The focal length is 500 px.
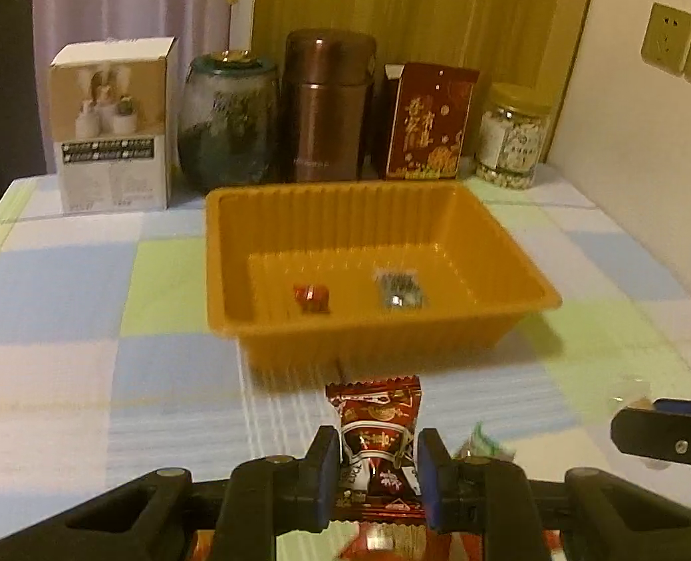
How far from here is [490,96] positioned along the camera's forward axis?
64.9cm

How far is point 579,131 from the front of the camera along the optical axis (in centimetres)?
70.9

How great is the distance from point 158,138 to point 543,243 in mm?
460

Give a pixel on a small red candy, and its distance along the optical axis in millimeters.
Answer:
(311, 296), 425 millimeters

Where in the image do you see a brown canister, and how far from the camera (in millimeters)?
[328,107], 559 millimeters

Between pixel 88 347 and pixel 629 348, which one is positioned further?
pixel 629 348

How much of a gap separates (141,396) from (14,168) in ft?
1.965

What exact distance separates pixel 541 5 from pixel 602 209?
0.328 meters

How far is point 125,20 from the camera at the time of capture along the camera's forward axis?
117.6 centimetres

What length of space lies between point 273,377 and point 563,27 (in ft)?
2.211

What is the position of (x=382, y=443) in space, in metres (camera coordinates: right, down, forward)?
(0.011, 0.049, 0.144)

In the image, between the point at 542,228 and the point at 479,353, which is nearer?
the point at 479,353

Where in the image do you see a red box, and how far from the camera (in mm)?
(427, 120), 603 mm

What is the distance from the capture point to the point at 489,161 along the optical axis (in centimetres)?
67.6

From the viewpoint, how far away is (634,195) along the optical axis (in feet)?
2.006

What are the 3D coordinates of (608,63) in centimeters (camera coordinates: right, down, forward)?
(38.8, -33.7, 62.2)

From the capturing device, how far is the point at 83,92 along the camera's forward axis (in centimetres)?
44.0

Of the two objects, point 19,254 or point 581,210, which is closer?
point 19,254

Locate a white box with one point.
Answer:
(112, 123)

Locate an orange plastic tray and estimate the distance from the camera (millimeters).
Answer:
(381, 205), 503 millimeters

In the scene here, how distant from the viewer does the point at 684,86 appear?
495 mm

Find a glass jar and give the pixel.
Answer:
[228, 117]

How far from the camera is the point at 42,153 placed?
810mm
